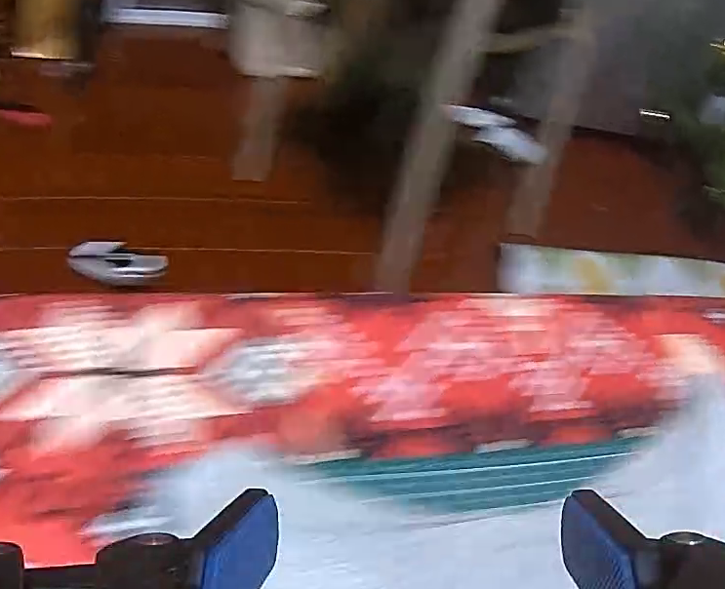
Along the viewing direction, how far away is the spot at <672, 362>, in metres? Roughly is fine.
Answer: 0.39 m
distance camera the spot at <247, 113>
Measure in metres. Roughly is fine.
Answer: 1.42 m
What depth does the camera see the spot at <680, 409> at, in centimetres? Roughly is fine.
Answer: 36 cm
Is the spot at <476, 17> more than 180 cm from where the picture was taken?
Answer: No
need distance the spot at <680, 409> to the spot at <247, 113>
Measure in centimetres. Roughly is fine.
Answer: 121 cm
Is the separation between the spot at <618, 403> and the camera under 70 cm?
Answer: Yes
